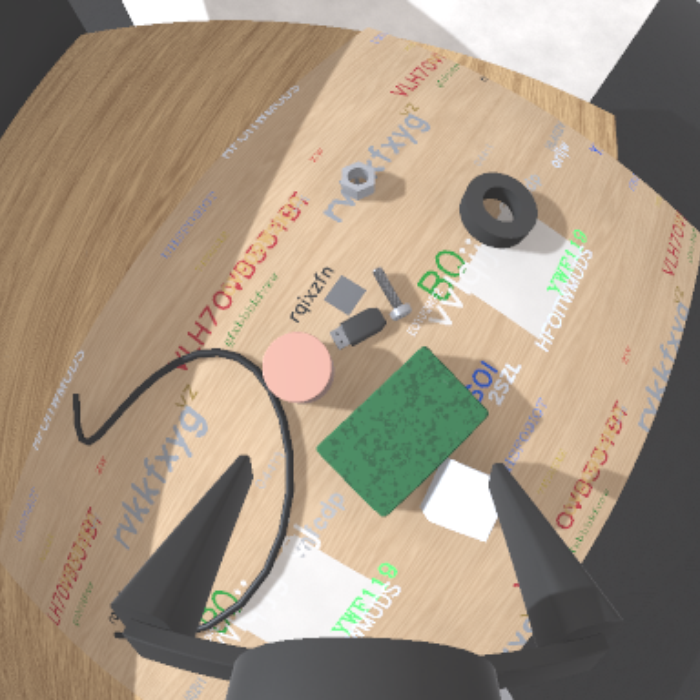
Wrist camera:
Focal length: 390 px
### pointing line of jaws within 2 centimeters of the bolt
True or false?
False.

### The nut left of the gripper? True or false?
True.

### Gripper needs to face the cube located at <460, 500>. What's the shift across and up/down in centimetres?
Right 5.2 centimeters / down 6.4 centimeters.

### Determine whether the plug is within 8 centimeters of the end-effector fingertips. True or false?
False.

